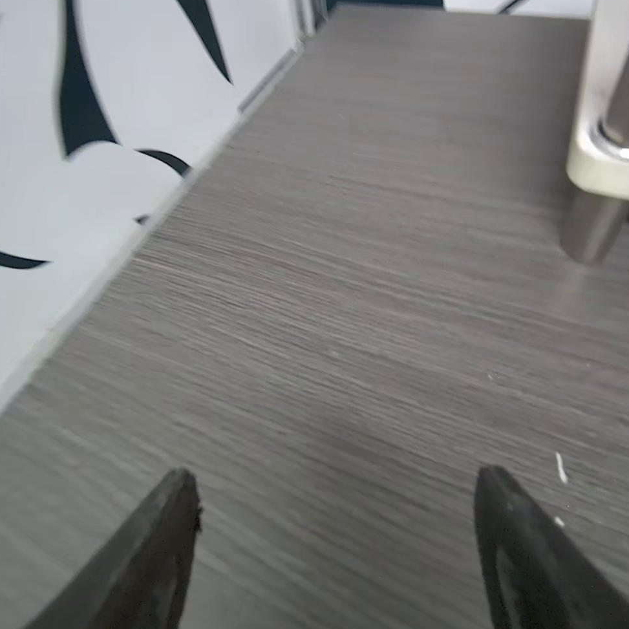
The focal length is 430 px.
Prompt: from the fingertips, is the chrome leg near column 598, row 214 under 400 mm away
1) No 2) Yes
Response: 2)

